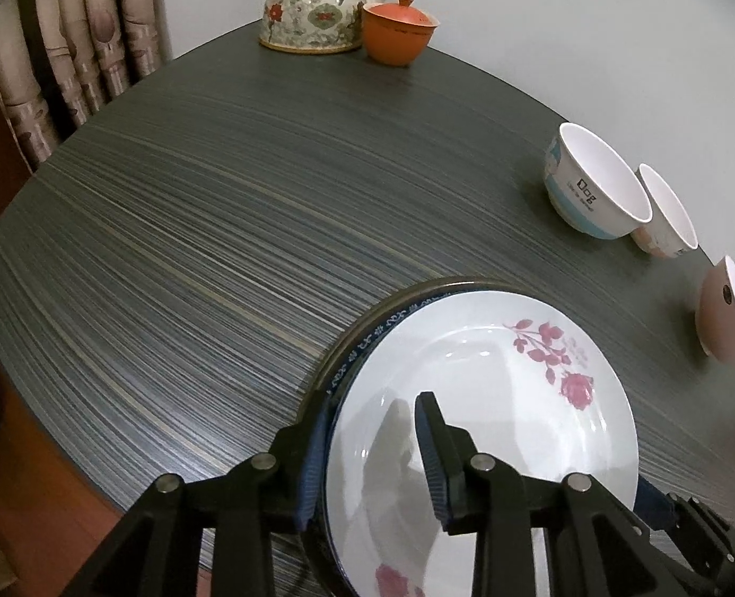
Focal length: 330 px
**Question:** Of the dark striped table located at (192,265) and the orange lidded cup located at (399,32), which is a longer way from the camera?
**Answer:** orange lidded cup

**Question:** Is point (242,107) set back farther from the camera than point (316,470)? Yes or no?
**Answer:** yes

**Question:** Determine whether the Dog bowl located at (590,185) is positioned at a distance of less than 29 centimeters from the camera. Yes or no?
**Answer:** yes

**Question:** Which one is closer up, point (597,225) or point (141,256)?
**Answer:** point (141,256)

